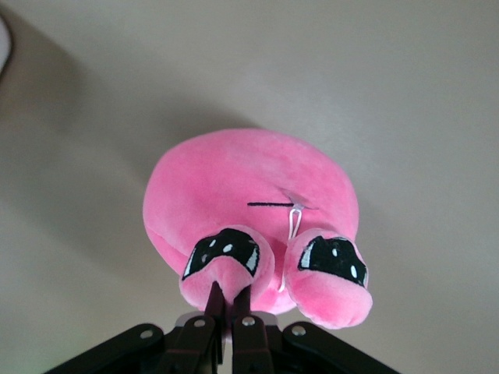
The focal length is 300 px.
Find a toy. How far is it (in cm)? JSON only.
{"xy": [248, 206], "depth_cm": 20.5}
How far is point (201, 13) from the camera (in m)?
0.404
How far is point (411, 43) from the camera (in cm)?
40.2
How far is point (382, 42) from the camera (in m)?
0.403
